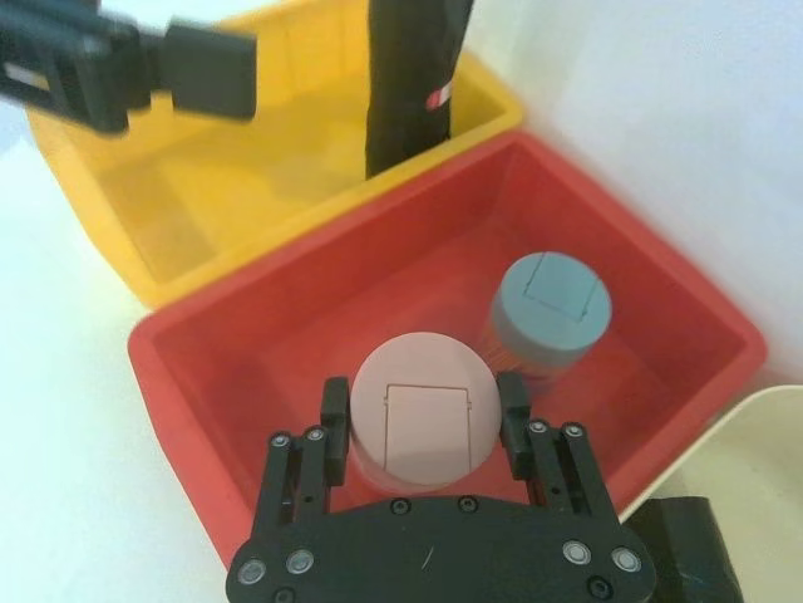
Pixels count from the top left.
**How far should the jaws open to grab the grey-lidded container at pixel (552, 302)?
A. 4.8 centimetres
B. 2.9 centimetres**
A

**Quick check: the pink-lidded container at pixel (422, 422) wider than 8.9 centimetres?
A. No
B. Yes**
A

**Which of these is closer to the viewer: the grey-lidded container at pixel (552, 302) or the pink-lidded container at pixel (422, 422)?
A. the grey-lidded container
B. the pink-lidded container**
B

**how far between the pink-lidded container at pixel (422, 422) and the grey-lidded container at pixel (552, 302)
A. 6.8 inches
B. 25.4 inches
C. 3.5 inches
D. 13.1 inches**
C

